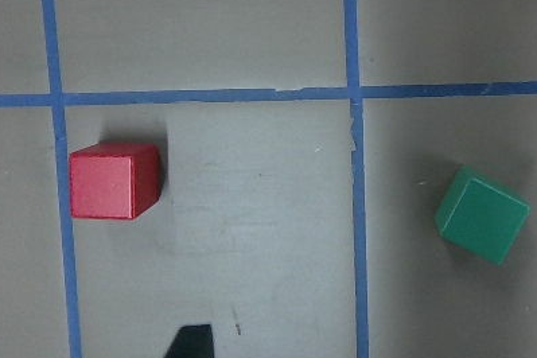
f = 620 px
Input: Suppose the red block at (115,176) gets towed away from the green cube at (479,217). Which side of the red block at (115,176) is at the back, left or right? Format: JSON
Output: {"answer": "right"}
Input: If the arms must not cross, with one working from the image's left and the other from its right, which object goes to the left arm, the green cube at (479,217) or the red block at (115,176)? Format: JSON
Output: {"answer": "the red block"}
